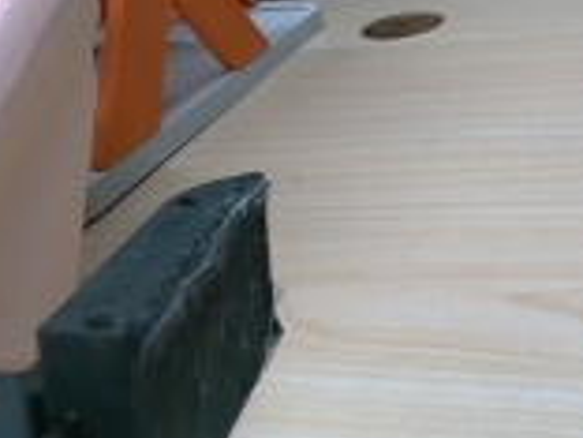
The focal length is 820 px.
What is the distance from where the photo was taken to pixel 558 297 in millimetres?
213

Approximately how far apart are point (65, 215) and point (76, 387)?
170 mm

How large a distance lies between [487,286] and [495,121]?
0.366 feet

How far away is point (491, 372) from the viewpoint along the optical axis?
19.5cm

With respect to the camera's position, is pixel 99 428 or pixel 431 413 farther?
pixel 431 413

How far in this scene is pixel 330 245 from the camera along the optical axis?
26.7cm

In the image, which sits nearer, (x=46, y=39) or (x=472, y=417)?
(x=472, y=417)

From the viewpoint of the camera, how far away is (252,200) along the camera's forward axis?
3.75 inches

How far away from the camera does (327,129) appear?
352 mm

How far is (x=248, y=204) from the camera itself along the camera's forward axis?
9.5cm

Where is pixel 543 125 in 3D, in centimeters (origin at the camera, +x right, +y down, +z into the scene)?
(9.8, -3.6, 30.5)

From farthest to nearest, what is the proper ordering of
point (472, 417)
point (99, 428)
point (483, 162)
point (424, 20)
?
point (424, 20)
point (483, 162)
point (472, 417)
point (99, 428)

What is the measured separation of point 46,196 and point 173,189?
0.364 ft

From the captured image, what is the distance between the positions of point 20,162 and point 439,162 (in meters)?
0.15

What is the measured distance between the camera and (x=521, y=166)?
0.924 ft

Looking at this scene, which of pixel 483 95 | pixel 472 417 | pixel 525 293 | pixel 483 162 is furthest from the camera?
pixel 483 95

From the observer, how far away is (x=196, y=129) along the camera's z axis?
0.38 meters

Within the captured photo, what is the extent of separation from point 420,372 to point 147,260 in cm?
13.3

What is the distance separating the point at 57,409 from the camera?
0.238ft

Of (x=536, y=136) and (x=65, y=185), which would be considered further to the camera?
(x=536, y=136)

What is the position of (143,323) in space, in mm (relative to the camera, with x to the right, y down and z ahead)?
(-11, 8, 71)

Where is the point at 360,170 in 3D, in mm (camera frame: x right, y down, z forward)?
(27, -18, 308)

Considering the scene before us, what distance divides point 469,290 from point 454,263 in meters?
0.02
